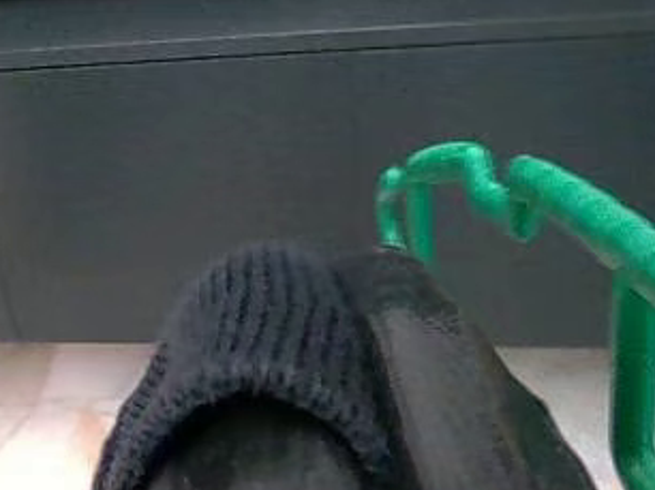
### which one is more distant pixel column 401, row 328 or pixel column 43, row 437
Pixel column 43, row 437.

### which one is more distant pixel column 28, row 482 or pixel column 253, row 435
Pixel column 28, row 482.

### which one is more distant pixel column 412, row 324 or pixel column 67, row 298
Pixel column 67, row 298.

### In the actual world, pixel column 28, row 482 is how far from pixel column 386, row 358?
1079 millimeters.

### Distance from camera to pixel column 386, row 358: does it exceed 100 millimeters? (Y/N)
N.

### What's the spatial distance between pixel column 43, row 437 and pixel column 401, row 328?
1127 millimeters.

